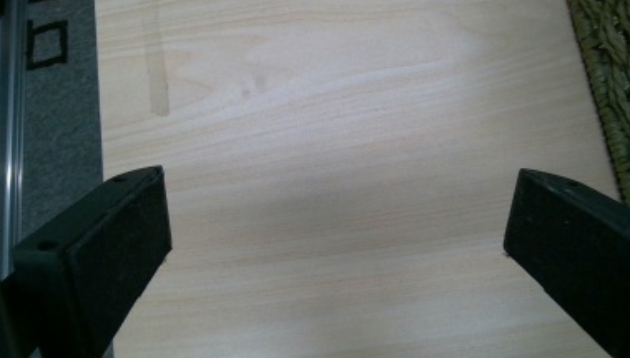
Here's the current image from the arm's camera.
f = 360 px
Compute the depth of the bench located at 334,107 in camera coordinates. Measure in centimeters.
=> 17 cm
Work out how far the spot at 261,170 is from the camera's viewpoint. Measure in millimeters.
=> 172 mm
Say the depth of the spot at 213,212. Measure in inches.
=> 7 in
